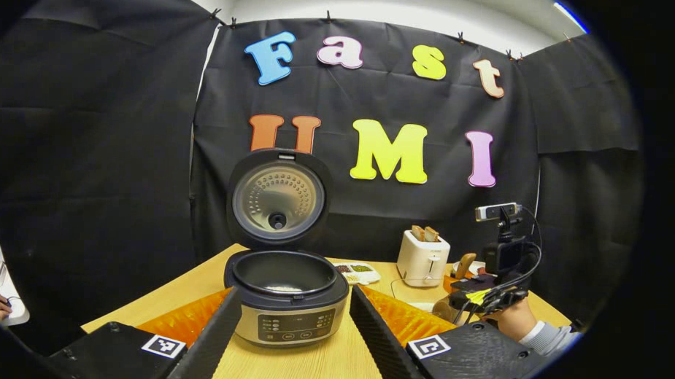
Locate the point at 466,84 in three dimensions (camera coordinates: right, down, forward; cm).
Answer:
(65.0, -56.6, 89.9)

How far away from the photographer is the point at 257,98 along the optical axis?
3.011 ft

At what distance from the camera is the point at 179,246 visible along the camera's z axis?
81.1cm

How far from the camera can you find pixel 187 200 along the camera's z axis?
861 millimetres

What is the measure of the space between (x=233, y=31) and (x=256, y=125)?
2.301 feet

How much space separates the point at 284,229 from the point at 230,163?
0.57 metres

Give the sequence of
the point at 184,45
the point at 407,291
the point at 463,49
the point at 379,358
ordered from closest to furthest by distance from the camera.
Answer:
the point at 379,358, the point at 407,291, the point at 184,45, the point at 463,49

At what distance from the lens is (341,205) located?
3.029 feet

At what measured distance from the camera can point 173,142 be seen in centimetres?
75.6

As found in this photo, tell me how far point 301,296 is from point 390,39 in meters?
1.26

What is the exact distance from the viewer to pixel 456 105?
91.2cm

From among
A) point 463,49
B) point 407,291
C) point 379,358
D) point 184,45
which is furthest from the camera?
point 463,49

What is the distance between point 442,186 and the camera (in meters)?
0.91

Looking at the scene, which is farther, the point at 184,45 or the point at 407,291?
the point at 184,45

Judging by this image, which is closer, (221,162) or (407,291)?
(407,291)

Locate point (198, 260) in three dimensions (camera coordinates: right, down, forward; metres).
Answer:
(-0.642, 0.385, 0.904)

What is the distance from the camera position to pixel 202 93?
2.846 ft

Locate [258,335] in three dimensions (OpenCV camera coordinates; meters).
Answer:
(-0.110, 0.255, 0.274)

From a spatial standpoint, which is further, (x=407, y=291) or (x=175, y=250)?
(x=175, y=250)

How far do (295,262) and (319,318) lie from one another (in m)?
0.18

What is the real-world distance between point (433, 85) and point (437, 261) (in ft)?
2.81

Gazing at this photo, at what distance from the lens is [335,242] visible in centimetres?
91.8

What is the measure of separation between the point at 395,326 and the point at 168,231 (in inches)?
38.88
